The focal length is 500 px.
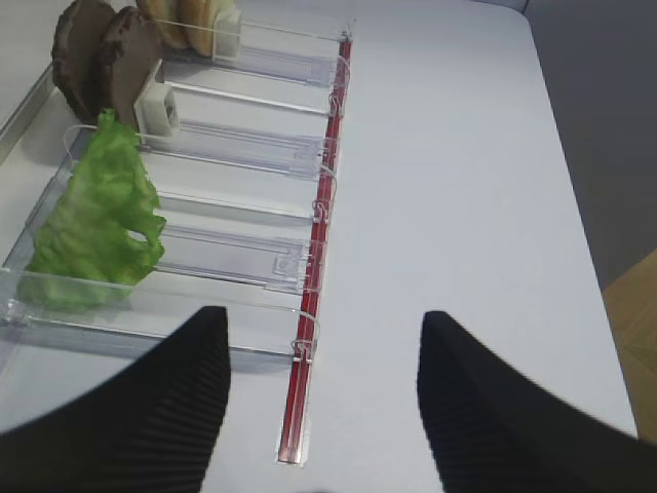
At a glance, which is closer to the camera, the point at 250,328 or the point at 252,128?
the point at 250,328

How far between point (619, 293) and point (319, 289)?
148.7cm

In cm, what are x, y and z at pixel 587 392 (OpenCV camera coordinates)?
(17.3, 10.9, 34.1)

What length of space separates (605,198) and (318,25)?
2.139ft

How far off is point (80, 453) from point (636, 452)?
6.8 centimetres

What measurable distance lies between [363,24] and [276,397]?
1.415 feet

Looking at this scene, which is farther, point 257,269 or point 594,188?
point 594,188

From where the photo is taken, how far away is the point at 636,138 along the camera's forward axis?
811mm

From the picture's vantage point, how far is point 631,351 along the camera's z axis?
1438 mm

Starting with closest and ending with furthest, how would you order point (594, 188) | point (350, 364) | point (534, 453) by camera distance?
point (534, 453) → point (350, 364) → point (594, 188)

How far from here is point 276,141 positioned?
0.440m

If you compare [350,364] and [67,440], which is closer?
[67,440]

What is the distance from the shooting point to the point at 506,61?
0.564 meters

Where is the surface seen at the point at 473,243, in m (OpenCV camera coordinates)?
(0.114, 0.010, 0.402)

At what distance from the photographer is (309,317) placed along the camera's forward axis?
0.326 metres

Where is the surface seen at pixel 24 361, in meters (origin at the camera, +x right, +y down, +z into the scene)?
(-0.184, 0.078, 0.302)

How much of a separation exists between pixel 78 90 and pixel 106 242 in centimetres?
12.8

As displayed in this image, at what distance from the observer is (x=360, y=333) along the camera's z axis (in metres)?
0.342

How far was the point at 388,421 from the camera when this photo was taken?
31.3 centimetres

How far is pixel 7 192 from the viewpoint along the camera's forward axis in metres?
0.374

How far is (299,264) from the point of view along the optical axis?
36.3 cm

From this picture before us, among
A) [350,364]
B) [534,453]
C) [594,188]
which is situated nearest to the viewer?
[534,453]

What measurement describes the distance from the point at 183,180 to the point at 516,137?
0.313m
